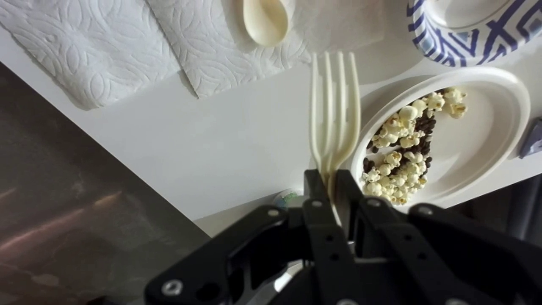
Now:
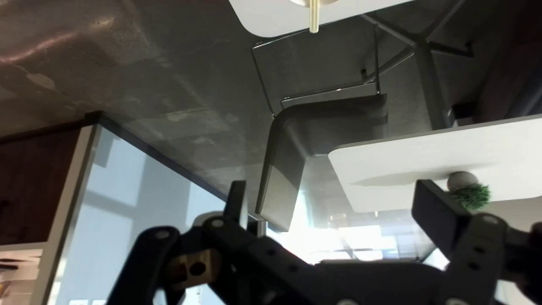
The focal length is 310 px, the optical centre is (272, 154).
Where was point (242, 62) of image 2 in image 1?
hidden
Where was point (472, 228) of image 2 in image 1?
on the gripper
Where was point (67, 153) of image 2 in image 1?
out of view
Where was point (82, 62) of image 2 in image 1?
[88, 256]
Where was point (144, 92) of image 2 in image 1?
[148, 270]
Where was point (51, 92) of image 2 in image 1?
[54, 288]
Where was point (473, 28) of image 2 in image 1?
hidden
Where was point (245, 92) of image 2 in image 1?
hidden
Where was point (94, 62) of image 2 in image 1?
[100, 253]
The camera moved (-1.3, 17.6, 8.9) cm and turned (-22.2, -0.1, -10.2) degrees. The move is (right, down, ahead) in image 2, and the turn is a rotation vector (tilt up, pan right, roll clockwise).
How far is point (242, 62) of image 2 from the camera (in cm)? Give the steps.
In image 1: hidden, so can't triangulate
Depth ≈ 160.3 cm
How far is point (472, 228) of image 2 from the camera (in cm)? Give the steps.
In image 1: it moves with the camera, so can't triangulate
Depth ≈ 10.8 cm
